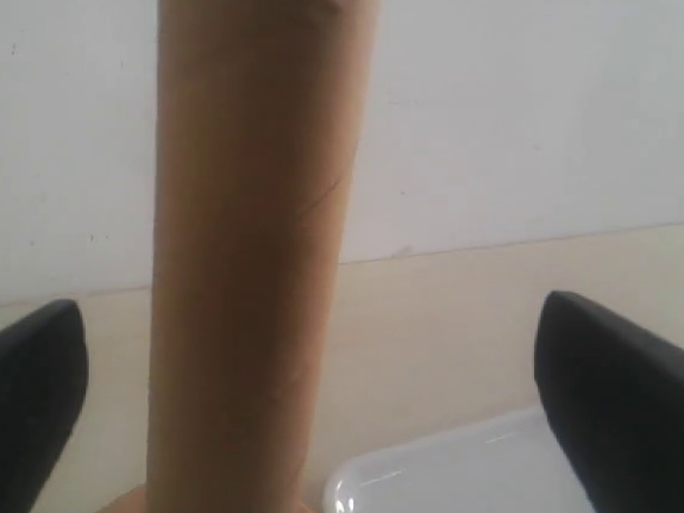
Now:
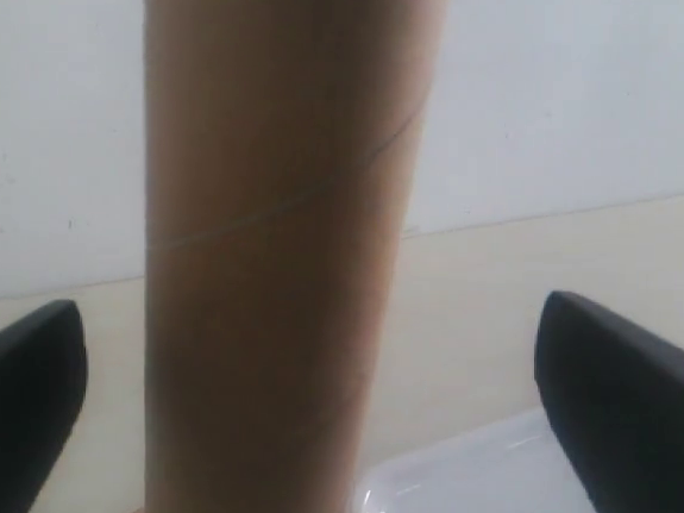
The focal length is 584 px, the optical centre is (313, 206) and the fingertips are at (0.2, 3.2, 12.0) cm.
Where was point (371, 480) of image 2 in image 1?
[345, 471]
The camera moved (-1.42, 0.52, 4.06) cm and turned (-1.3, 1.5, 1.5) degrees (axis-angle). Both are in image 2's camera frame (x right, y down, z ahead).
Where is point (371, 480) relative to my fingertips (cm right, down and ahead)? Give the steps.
In image 1: (345, 471)
Lens distortion: small
Corrected for the turn = (345, 471) rotated by (1.3, -1.5, -1.5) degrees = (336, 454)
Disparity in x = 336 - 371 = -35 px
Pixels from centre = 336 - 313 = 23 px
Depth = (focal length * move right - pixels from centre * move ahead) / disparity = (584 * (-1.42) - 23 * 4.06) / (-35) = (-829.28 - 93.38) / (-35) = -922.66 / (-35) = 26.4 cm
Right of the camera = (x - centre x) * depth / focal length = (371 - 313) * 26.4 / 584 = 2.6 cm
Down from the camera = (y - centre y) * depth / focal length = (480 - 206) * 26.4 / 584 = 12.4 cm
Offset = (right, down, depth) - fingertips = (2.6, 12.4, 26.4) - (0.2, 3.2, 12.0) = (2.4, 9.2, 14.4) cm
Between the fingers? no
